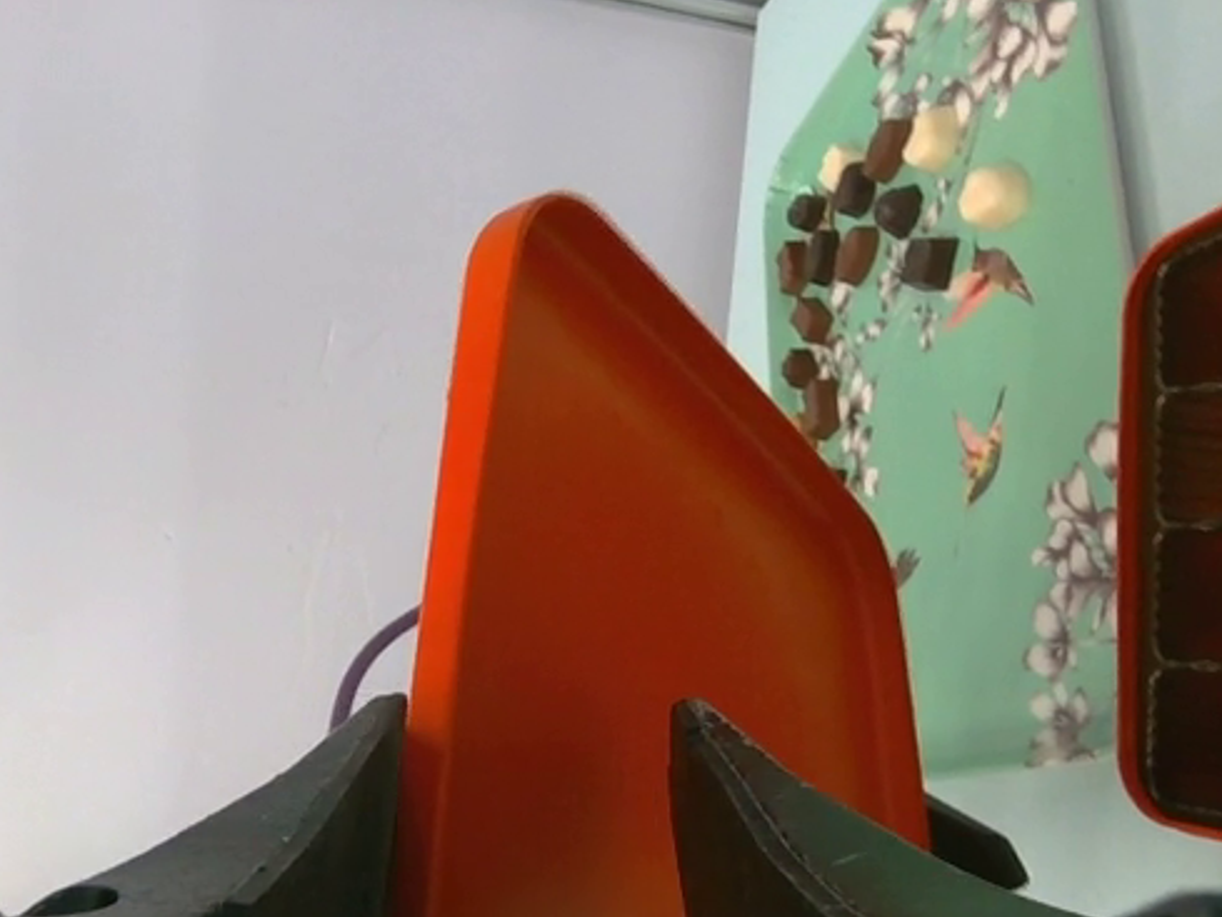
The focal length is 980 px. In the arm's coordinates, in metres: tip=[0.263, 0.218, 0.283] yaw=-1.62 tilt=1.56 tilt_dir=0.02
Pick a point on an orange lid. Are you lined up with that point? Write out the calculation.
Orange lid: pixel (645, 543)
Where the gripper would land, going straight down: (540, 708)
Offset right in the picture ≈ -0.015 m, ignoring height (the point only appears right of the landing spot because of the viewpoint)
Offset up in the picture ≈ 0.048 m
Picture right, in the arm's axes = (cos(yaw), sin(yaw)) = (cos(-1.62), sin(-1.62)) = (-0.049, -0.999)
Picture up, in the arm's axes = (-sin(yaw), cos(yaw)) = (0.999, -0.049)
Move = offset right × picture right + offset up × picture up = -0.015 × (-0.049, -0.999) + 0.048 × (0.999, -0.049) = (0.049, 0.013) m
Goal = tip + move = (0.263, 0.218) + (0.049, 0.013) = (0.312, 0.231) m
Distance to move = √(0.049² + 0.013²) = 0.051 m
Lined up (within 0.02 m)? 0.051 ≥ 0.02, so no
